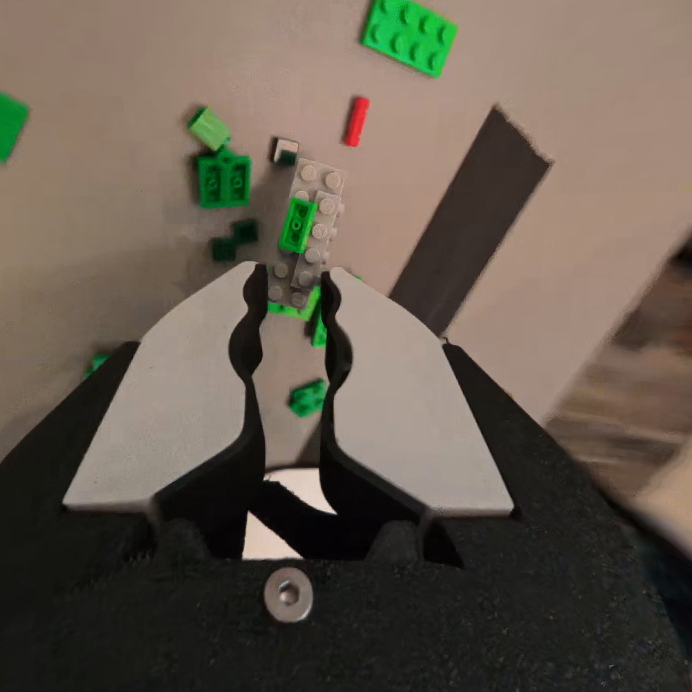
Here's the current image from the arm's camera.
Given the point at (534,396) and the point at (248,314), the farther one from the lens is the point at (534,396).
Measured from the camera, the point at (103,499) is 6 centimeters away.
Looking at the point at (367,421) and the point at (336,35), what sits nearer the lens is the point at (367,421).
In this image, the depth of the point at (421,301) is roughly 20 centimeters.
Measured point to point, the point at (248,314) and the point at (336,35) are 9 centimeters apart.
